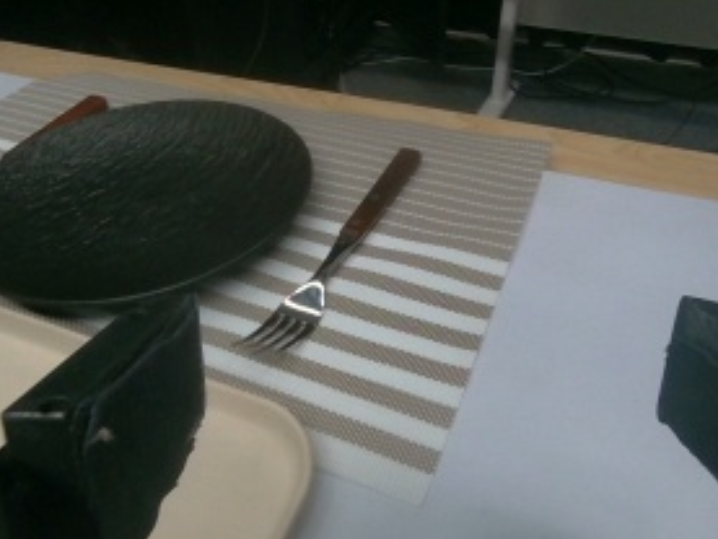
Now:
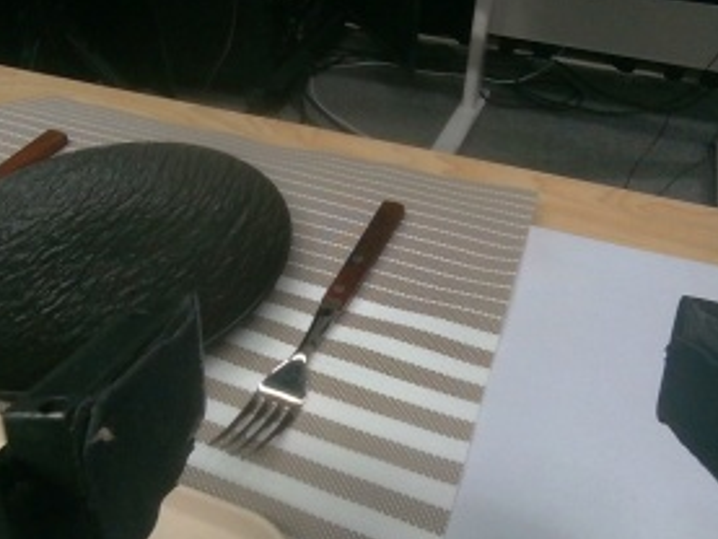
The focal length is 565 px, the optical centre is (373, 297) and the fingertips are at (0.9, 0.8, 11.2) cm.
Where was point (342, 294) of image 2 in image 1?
[359, 227]
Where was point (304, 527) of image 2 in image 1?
[319, 418]
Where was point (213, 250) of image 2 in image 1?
[240, 191]
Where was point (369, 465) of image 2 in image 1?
[381, 369]
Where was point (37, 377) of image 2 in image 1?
[78, 291]
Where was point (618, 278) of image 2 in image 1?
[630, 215]
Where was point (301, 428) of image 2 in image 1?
[318, 341]
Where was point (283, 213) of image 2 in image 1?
[305, 159]
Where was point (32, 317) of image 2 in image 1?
[75, 247]
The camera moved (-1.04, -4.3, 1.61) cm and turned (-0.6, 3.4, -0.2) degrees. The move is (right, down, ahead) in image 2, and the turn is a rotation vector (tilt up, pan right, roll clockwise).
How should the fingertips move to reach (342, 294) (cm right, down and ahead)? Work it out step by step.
Match in image 1: (359, 227)
Lens distortion: small
Corrected for the turn = (359, 227) rotated by (0.6, -3.4, 0.2) degrees = (326, 221)
Parallax in y = 221 - 294 = -73 px
Pixels from centre = 221 - 297 = -76 px
Depth = (focal length * move down - pixels from centre * move ahead) / parallax = (565 * (-4.3) - (-76) * 1.61) / (-73) = (-2429.5 - (-122.36)) / (-73) = -2307.14 / (-73) = 31.6 cm
Right of the camera = (x - centre x) * depth / focal length = (342 - 373) * 31.6 / 565 = -1.7 cm
Down from the camera = (y - centre y) * depth / focal length = (294 - 297) * 31.6 / 565 = -0.2 cm
From the fingertips = (right, down, depth) - fingertips = (-1.7, -0.2, 31.6) - (0.9, 0.8, 11.2) = (-2.6, -1.0, 20.4) cm
Between the fingers? no
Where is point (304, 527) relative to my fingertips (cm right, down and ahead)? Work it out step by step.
Match in image 1: (319, 418)
Lens distortion: small
Corrected for the turn = (319, 418) rotated by (0.6, -3.4, 0.2) degrees = (285, 412)
Parallax in y = 412 - 527 = -115 px
Pixels from centre = 412 - 297 = 115 px
Depth = (focal length * move down - pixels from centre * move ahead) / parallax = (565 * (-4.3) - 115 * 1.61) / (-115) = (-2429.5 - 185.15) / (-115) = -2614.65 / (-115) = 22.7 cm
Right of the camera = (x - centre x) * depth / focal length = (304 - 373) * 22.7 / 565 = -2.8 cm
Down from the camera = (y - centre y) * depth / focal length = (527 - 297) * 22.7 / 565 = 9.2 cm
From the fingertips = (right, down, depth) - fingertips = (-2.8, 9.2, 22.7) - (0.9, 0.8, 11.2) = (-3.7, 8.4, 11.5) cm
Between the fingers? no
